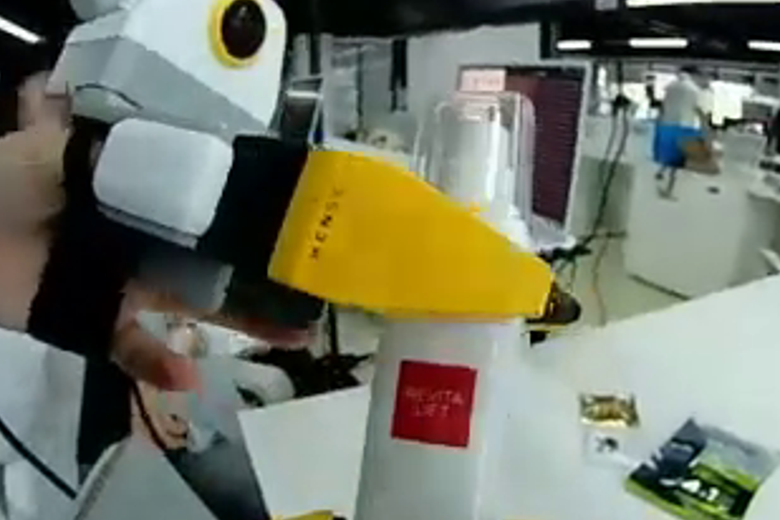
From where the picture was taken, the red square label is about 9.6 centimetres away.
The red square label measures 1.4 centimetres across.
